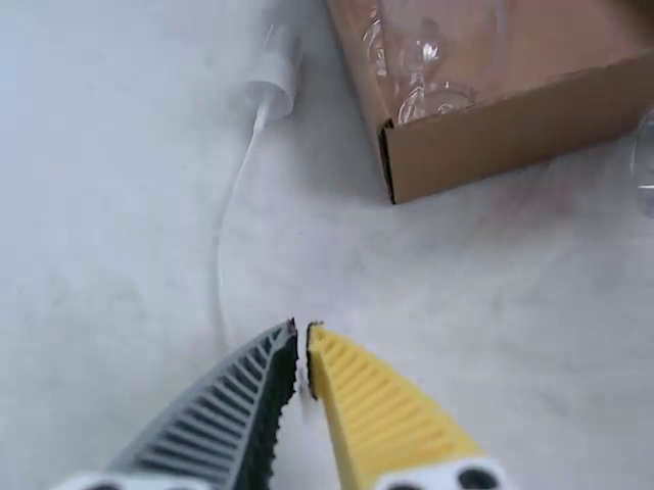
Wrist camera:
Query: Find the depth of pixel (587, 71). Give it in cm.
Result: 13.5 cm
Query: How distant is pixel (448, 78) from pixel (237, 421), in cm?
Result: 15.9 cm
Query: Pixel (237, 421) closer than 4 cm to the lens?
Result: Nope
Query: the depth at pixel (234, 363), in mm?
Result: 109 mm
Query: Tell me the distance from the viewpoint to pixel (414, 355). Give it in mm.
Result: 158 mm
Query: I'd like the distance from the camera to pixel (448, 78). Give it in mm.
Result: 191 mm
